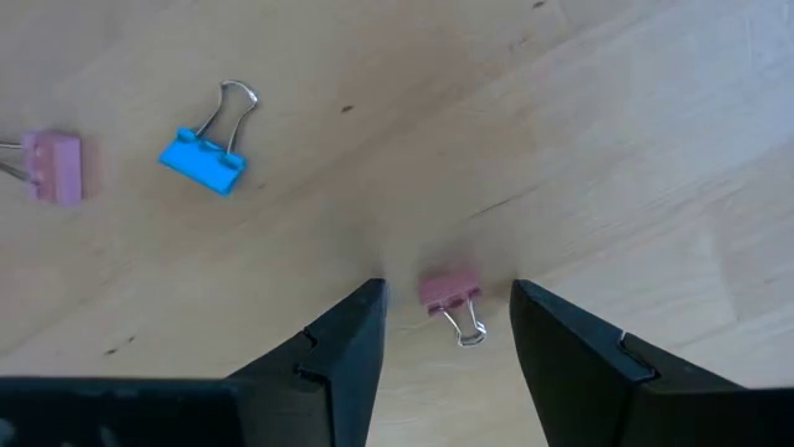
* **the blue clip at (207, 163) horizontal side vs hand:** Left.
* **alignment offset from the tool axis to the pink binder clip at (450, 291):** Right by 0.1 in / up by 0.2 in.
